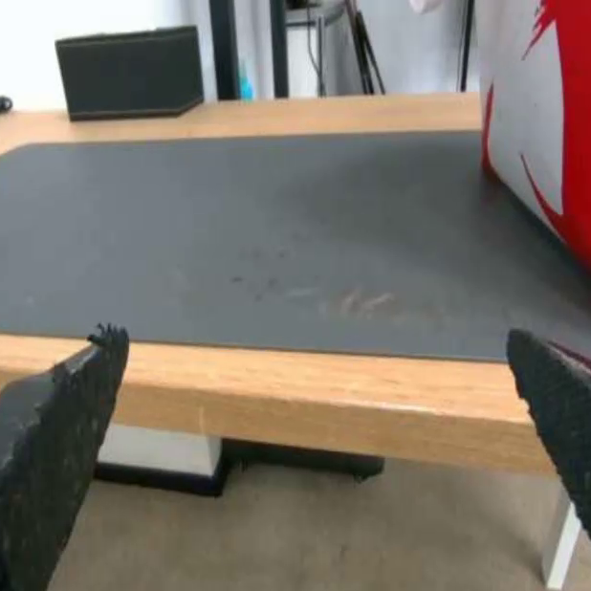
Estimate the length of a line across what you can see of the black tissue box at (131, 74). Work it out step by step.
Real size ≈ 22.4 cm
Edges: (62, 81), (200, 68)
Size in the image = √((200 - 62)² + (81 - 68)²) = 139 px
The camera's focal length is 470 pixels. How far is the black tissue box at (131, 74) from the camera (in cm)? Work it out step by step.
Depth = focal length × real size / size in the image = 470 × 22.4 / 139 = 75.7 cm
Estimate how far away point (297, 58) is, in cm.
175.7
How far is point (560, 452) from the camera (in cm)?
10.1
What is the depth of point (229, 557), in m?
1.157
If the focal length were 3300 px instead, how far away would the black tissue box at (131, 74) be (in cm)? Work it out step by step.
Depth = focal length × real size / size in the image = 3300 × 22.4 / 139 = 531.8 cm
